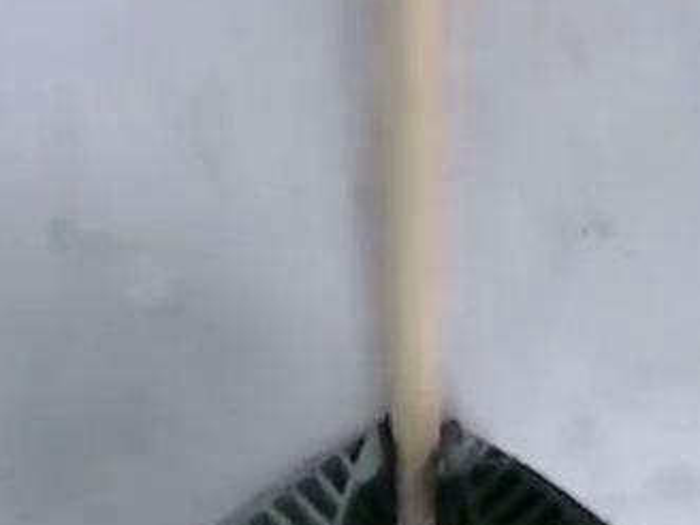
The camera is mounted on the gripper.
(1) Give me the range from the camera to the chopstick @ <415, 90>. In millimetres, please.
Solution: That's 111 mm.
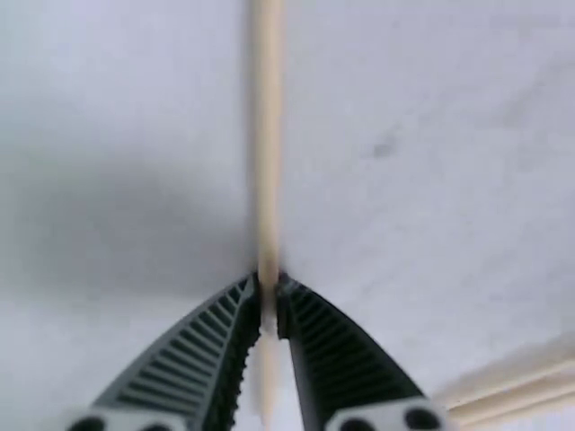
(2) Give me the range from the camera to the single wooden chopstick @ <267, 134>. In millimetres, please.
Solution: That's 104 mm.
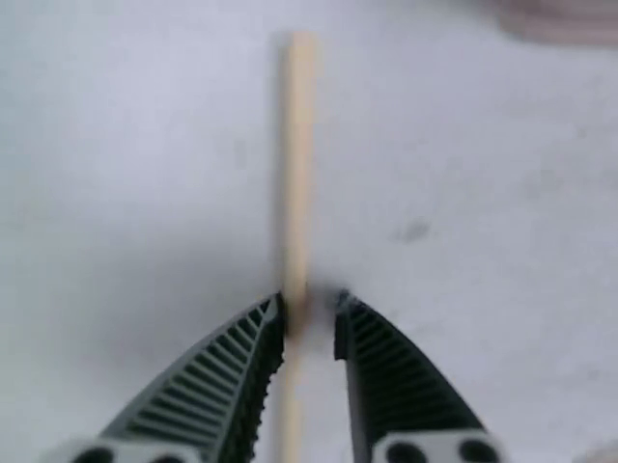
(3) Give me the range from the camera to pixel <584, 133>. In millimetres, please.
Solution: That's 108 mm.
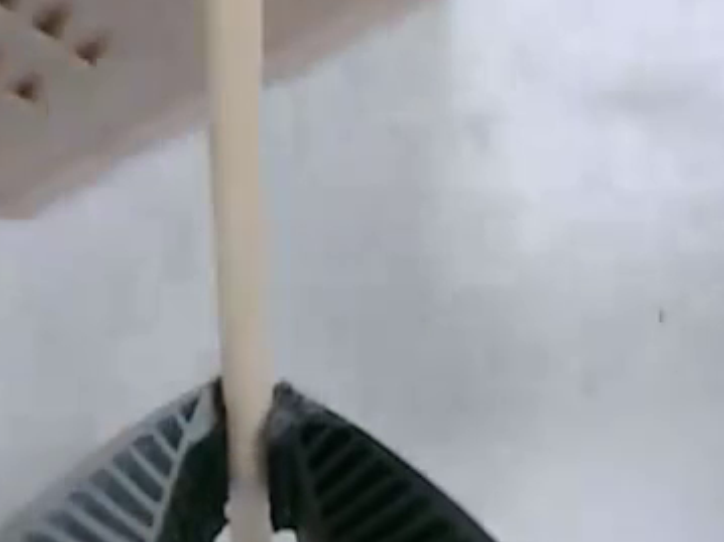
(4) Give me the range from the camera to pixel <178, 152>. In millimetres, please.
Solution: That's 226 mm.
